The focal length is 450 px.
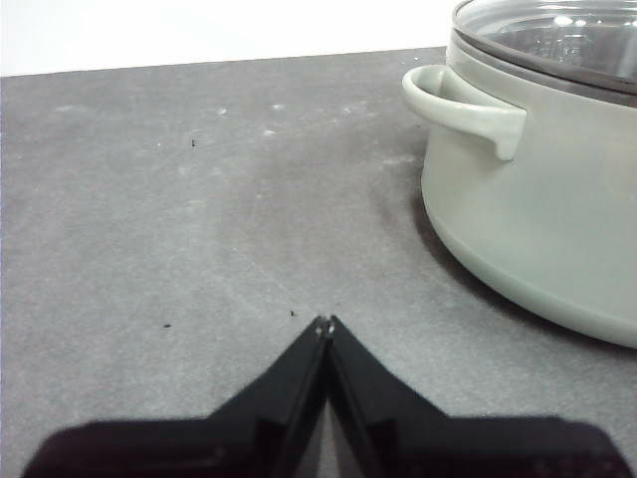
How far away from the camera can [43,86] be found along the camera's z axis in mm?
615

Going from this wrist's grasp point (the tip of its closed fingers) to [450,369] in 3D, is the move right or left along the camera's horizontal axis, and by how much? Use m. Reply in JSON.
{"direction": "right", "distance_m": 0.065}

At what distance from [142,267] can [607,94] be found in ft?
0.906

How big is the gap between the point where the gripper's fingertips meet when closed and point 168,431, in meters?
0.080

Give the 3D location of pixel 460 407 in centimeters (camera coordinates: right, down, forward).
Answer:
(6.5, 8.2, 22.0)

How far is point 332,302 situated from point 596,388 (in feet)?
0.476

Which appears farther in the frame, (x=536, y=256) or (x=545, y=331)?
(x=545, y=331)

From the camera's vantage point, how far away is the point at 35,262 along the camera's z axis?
0.311m

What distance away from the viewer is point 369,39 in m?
0.722

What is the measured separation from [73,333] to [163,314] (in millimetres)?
50

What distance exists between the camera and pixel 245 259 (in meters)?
0.311

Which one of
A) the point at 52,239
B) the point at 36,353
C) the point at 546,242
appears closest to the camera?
the point at 546,242

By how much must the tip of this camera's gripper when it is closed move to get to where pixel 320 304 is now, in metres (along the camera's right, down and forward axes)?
(-0.003, 0.013, 0.143)

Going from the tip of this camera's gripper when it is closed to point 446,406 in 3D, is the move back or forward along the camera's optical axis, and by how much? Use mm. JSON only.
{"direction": "forward", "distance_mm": 88}

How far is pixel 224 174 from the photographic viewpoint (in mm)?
406

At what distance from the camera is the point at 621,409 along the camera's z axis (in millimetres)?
218

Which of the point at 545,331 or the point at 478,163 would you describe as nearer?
the point at 478,163

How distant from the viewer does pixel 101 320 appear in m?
0.268

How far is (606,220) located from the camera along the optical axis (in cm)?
19.2

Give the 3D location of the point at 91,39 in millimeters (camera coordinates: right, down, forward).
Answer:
(-339, -289, 656)

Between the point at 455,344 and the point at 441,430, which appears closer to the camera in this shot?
the point at 441,430

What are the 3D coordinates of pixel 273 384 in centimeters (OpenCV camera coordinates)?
(-1.0, 2.9, 9.0)

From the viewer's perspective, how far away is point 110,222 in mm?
348

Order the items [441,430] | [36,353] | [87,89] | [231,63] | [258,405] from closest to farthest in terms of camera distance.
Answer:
1. [441,430]
2. [258,405]
3. [36,353]
4. [87,89]
5. [231,63]

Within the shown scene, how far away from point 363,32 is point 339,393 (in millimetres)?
713

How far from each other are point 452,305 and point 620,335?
0.086m

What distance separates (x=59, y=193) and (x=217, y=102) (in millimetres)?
233
